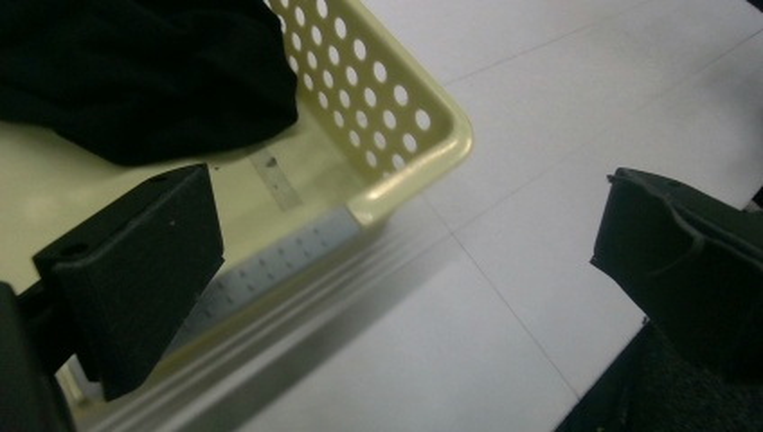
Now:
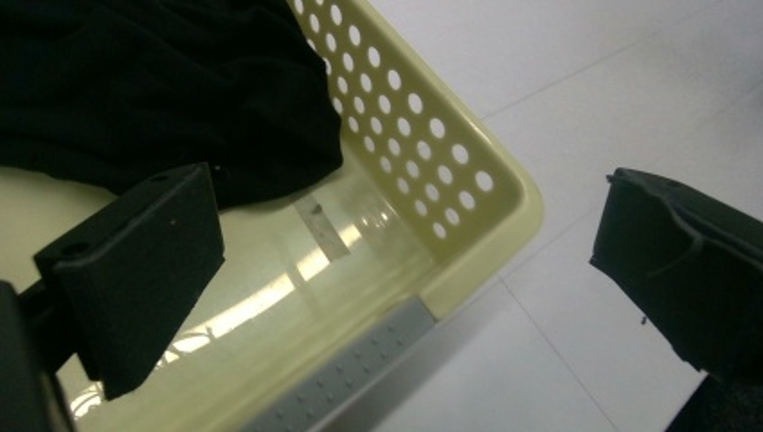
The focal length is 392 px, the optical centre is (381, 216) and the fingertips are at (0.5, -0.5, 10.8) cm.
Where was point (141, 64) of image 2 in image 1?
[92, 10]
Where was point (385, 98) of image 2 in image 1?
[334, 48]
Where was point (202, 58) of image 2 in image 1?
[155, 8]
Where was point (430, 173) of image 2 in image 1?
[377, 120]
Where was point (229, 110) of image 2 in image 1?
[182, 59]
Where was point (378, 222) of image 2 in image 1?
[332, 176]
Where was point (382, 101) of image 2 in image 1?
[331, 53]
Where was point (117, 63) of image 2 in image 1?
[67, 8]
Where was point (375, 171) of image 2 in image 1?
[329, 127]
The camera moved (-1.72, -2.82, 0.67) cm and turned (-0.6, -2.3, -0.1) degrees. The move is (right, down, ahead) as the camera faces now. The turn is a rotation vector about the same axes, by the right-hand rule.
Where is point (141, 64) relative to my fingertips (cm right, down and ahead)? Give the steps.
Match in image 1: (92, 10)
Lens distortion: small
Without the rotation = (92, 10) rotated by (0.6, 2.3, 0.1) degrees = (114, 10)
Parallax in y = 10 - 64 = -54 px
Pixels from centre = 10 - 216 = -206 px
Depth = (focal length * move down - pixels from centre * move ahead) / parallax = (392 * (-2.82) - (-206) * 0.67) / (-54) = (-1105.44 - (-138.02)) / (-54) = -967.42 / (-54) = 17.9 cm
Right of the camera = (x - centre x) * depth / focal length = (141 - 381) * 17.9 / 392 = -11.0 cm
Down from the camera = (y - centre y) * depth / focal length = (64 - 216) * 17.9 / 392 = -6.9 cm
Offset = (right, down, depth) - fingertips = (-11.0, -6.9, 17.9) - (0.5, -0.5, 10.8) = (-11.5, -6.4, 7.1) cm
Would the fingertips close on that exact spot? no
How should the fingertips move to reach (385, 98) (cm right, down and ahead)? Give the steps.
Match in image 1: (334, 48)
Lens distortion: small
Without the rotation = (334, 48) rotated by (0.6, 2.3, 0.1) degrees = (350, 44)
Parallax in y = 44 - 98 = -54 px
Pixels from centre = 44 - 216 = -172 px
Depth = (focal length * move down - pixels from centre * move ahead) / parallax = (392 * (-2.82) - (-172) * 0.67) / (-54) = (-1105.44 - (-115.24)) / (-54) = -990.2 / (-54) = 18.3 cm
Right of the camera = (x - centre x) * depth / focal length = (385 - 381) * 18.3 / 392 = 0.2 cm
Down from the camera = (y - centre y) * depth / focal length = (98 - 216) * 18.3 / 392 = -5.5 cm
Offset = (right, down, depth) - fingertips = (0.2, -5.5, 18.3) - (0.5, -0.5, 10.8) = (-0.3, -5.0, 7.5) cm
Would the fingertips close on that exact spot? no
